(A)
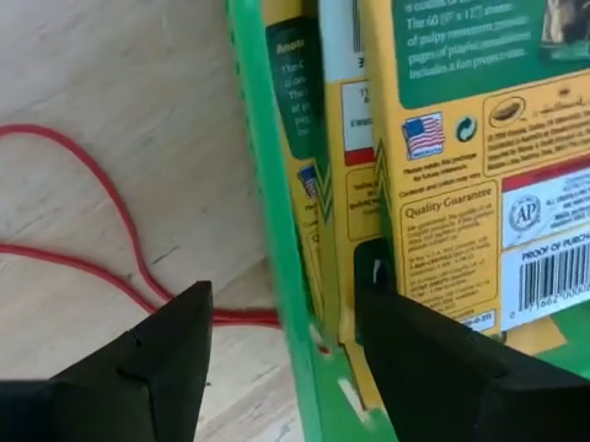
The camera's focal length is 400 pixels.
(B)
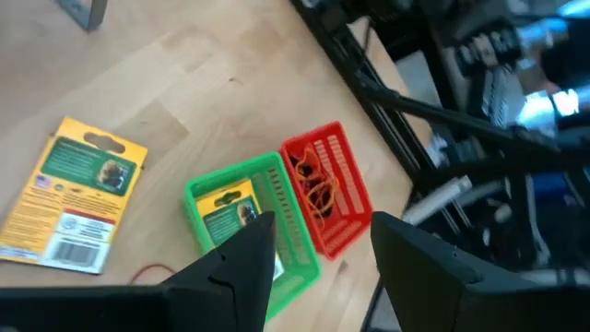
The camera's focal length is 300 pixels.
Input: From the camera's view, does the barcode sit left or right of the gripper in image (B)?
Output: left
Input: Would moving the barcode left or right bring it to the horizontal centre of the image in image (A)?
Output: left
